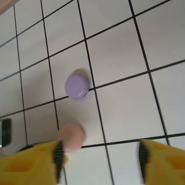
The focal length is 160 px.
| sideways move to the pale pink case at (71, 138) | left by 4.8 centimeters |
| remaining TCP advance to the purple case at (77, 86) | 19.3 centimeters |
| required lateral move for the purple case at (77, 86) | left |
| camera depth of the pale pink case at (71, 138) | 27.8 centimeters |
